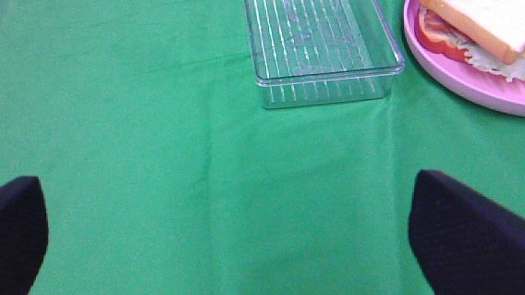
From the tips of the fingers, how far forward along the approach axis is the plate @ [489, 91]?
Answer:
293 mm
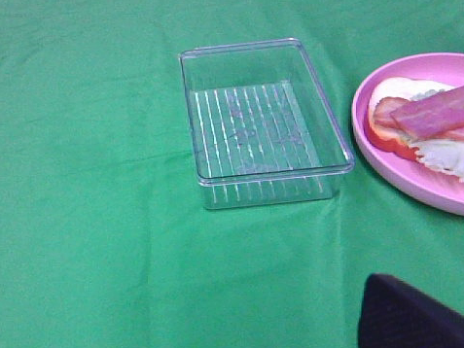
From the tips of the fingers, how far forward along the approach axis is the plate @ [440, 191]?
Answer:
294 mm
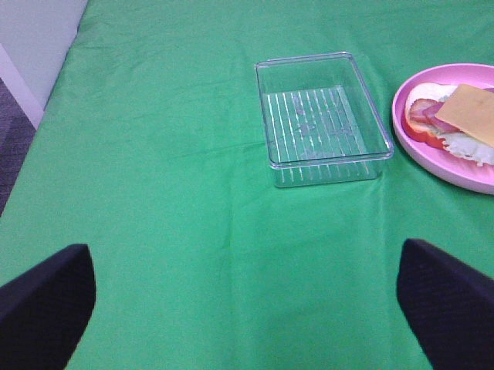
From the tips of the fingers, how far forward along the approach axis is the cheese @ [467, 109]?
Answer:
330 mm
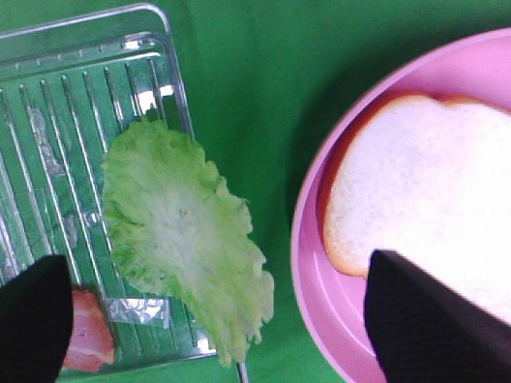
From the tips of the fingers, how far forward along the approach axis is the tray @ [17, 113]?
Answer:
137 mm
